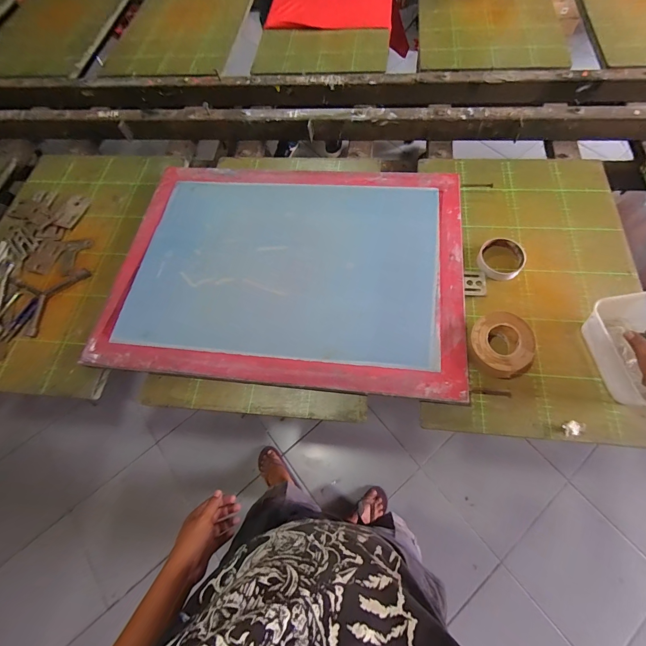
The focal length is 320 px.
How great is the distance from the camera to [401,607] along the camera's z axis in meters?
0.306

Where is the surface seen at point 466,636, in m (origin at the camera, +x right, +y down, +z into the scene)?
(0.491, 1.056, 1.110)

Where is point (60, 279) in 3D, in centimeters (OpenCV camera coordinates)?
(-54.4, -9.3, 71.6)

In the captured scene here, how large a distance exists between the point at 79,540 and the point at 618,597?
1.955m

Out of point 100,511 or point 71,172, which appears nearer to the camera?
point 71,172

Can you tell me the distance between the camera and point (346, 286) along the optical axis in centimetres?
64.9

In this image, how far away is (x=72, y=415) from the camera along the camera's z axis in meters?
1.602

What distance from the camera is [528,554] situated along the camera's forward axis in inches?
45.77

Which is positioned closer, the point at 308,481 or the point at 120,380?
the point at 308,481

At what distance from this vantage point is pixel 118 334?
0.623 meters

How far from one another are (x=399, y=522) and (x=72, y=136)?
4.183 feet

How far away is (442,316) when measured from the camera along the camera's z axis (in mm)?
552

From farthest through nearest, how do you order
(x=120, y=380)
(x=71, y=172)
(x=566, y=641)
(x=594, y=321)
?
(x=120, y=380) > (x=566, y=641) > (x=71, y=172) > (x=594, y=321)

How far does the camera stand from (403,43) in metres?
1.279

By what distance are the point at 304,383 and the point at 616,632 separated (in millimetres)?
1360

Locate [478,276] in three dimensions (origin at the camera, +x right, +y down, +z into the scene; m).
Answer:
(0.300, -0.090, 0.599)

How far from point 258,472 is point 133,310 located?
38.76 inches

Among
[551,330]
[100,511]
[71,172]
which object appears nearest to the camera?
[551,330]

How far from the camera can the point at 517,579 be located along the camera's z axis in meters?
1.148

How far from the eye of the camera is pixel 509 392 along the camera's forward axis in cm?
52.3

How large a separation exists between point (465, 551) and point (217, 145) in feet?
5.288

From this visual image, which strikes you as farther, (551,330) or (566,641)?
(566,641)

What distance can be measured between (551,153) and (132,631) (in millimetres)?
1150
